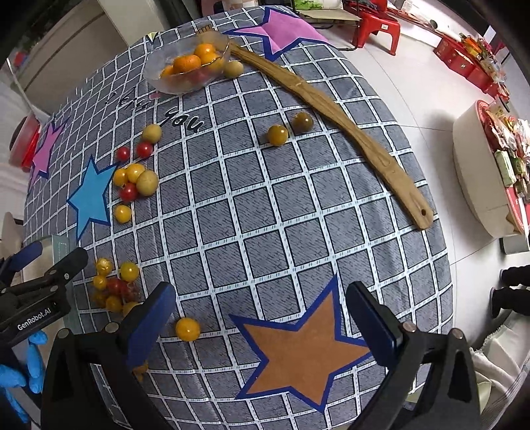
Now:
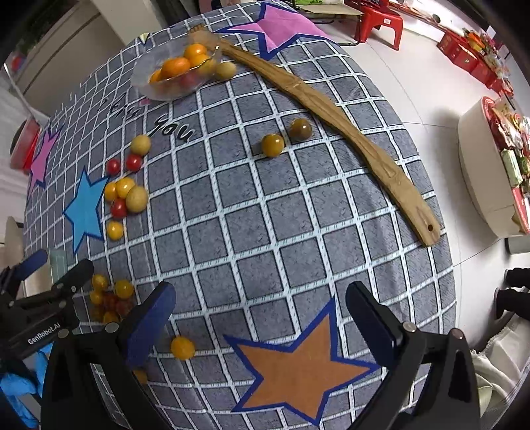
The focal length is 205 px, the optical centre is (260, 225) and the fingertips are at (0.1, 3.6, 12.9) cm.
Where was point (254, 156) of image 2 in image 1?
[260, 145]
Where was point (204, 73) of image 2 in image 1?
[214, 70]
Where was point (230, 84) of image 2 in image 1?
[237, 82]
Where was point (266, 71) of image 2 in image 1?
[271, 71]
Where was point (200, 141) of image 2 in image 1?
[210, 131]
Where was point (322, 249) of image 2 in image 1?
[324, 229]
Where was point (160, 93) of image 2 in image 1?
[172, 87]
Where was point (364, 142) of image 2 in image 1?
[360, 134]
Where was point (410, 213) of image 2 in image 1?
[404, 198]
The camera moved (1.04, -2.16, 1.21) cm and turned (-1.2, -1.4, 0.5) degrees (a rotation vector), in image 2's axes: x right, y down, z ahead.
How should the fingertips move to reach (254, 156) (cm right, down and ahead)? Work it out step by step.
Match in image 1: (260, 145)
Lens distortion: too large to triangulate
Depth by eye ≈ 18.9 cm
Right of the camera ≈ -0.6 cm
Down from the camera ≈ -6.7 cm
From the fingertips = (right, down, depth) − fingertips = (-0.6, -6.7, 18.9) − (0.1, 3.6, 12.9) = (-0.7, -10.3, 6.0) cm
Between the fingers? no
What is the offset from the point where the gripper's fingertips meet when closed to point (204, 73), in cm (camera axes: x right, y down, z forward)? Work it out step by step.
Match in image 1: (214, 70)
Lens distortion: too large to triangulate
Depth by eye ≈ 17.9 cm
Right of the camera ≈ -6.4 cm
Down from the camera ≈ -17.5 cm
From the fingertips = (right, down, depth) − fingertips = (-6.4, -17.5, 17.9) − (0.1, 3.6, 12.9) = (-6.5, -21.1, 5.0) cm
Between the fingers? no
